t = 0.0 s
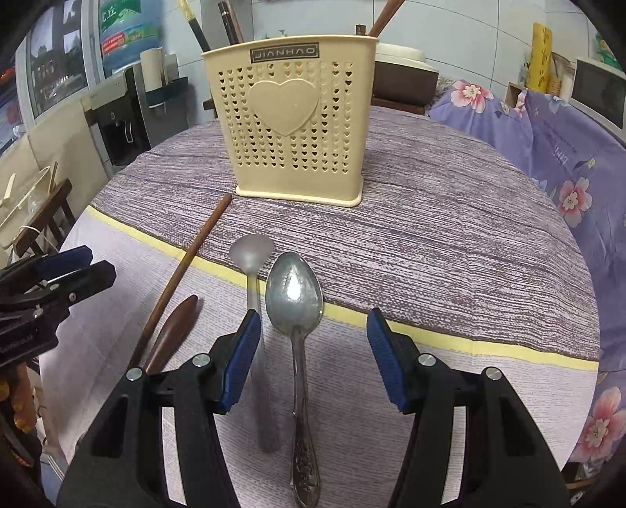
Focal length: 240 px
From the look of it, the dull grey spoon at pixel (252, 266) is 177 millimetres from the camera.
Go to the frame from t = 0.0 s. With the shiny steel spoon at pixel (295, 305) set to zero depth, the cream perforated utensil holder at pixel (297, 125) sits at 32 millimetres.
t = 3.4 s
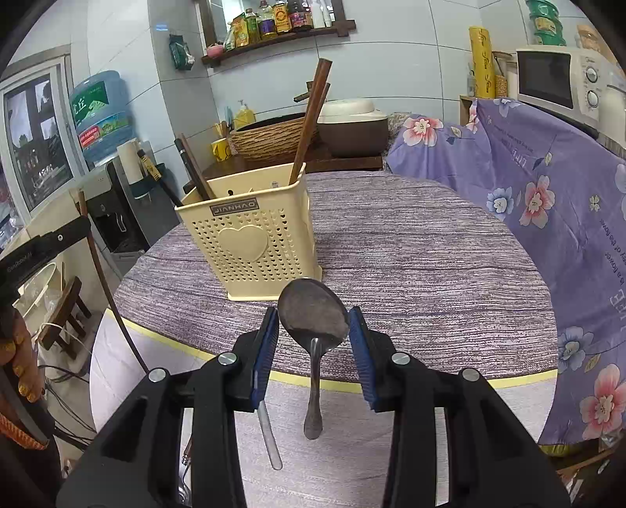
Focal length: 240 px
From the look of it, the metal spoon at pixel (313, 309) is 117 millimetres from the camera.
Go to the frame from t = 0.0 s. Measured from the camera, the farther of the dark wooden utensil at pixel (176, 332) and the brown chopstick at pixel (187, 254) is the brown chopstick.
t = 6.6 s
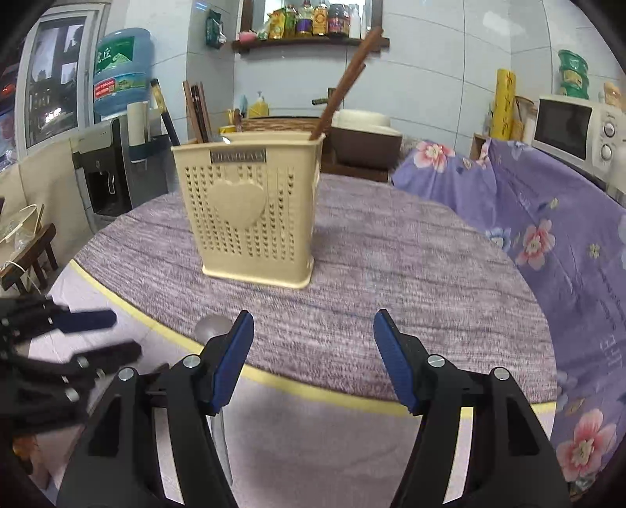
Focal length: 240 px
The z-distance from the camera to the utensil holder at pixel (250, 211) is 214 millimetres.
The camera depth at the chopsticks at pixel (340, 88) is 154 millimetres.
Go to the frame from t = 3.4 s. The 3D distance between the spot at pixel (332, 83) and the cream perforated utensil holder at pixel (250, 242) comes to 1081 millimetres.
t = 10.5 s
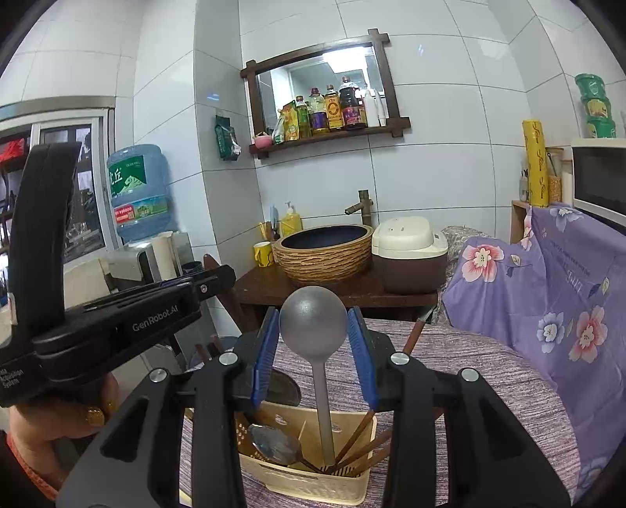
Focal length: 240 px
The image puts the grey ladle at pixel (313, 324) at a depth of 115 millimetres.
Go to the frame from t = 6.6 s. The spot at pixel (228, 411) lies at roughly 144 millimetres from the camera.
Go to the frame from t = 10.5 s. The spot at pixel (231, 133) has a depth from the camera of 920 millimetres.
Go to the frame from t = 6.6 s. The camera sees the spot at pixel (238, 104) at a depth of 1076 millimetres.
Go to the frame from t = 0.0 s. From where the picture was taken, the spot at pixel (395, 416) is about 105 millimetres away.
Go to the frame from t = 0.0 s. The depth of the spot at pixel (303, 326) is 141 millimetres.
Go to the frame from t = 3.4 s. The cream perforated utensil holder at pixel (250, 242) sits 252 millimetres from the camera.
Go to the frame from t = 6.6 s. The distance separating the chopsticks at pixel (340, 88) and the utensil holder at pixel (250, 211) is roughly 133 millimetres.
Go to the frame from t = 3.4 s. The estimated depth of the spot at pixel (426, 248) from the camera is 339 millimetres.
